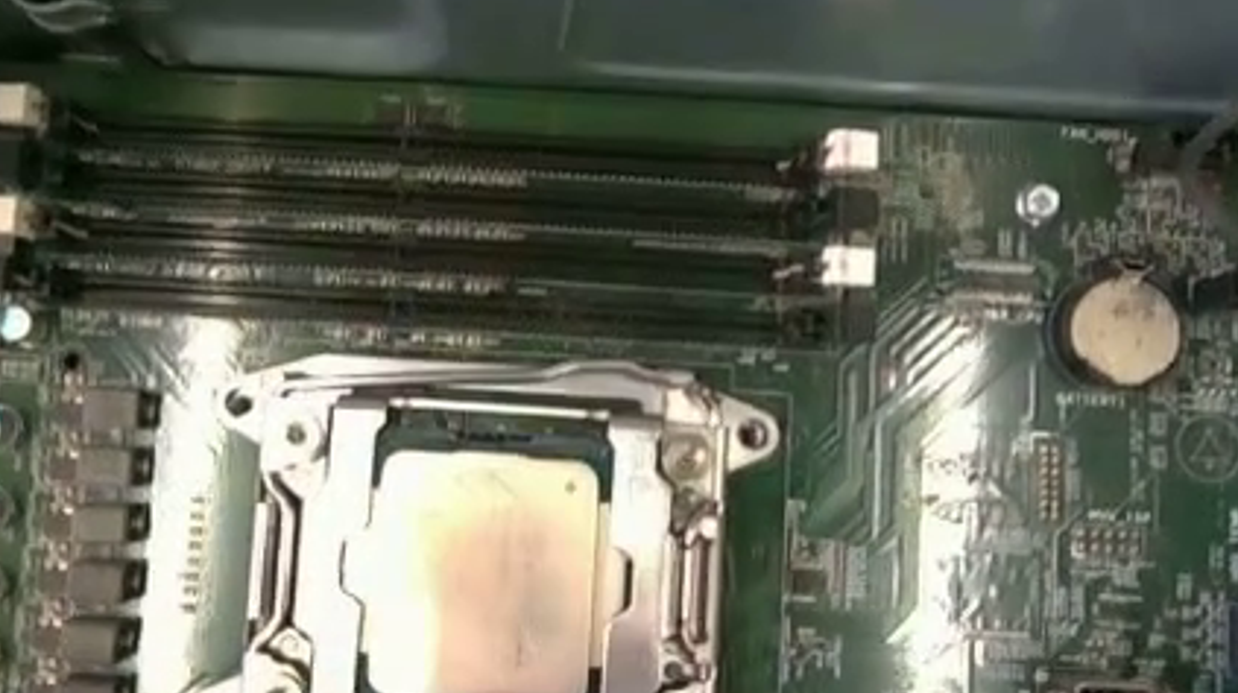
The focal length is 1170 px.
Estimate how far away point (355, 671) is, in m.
0.20
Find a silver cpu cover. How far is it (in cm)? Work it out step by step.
Location: (490, 542)
Opposite edges: (254, 564), (719, 585)
Apparent size = √((719 - 254)² + (585 - 564)²) = 465 px
True size ≈ 8.2 cm
Distance from the camera = focal length · true size / apparent size = 1170 · 8.2 / 465 = 20.6 cm
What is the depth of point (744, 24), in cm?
19.0
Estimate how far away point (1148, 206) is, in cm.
21.7
